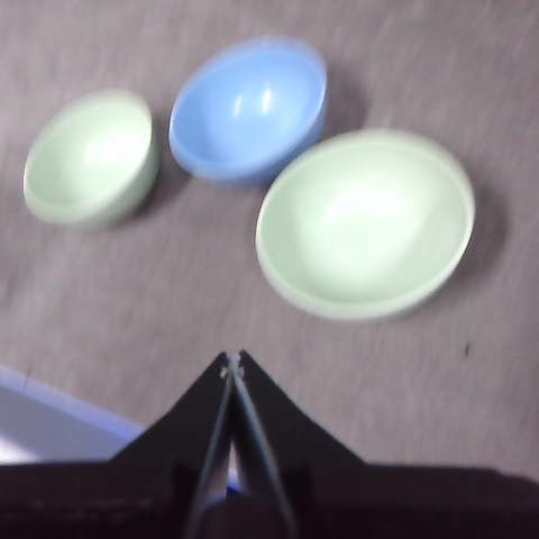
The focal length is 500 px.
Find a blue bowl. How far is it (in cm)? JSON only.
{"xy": [248, 112], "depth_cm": 47.3}
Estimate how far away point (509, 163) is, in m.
0.36
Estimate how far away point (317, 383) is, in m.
0.35
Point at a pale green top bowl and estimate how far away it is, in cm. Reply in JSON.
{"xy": [365, 224], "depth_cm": 38.1}
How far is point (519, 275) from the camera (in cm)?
32.7
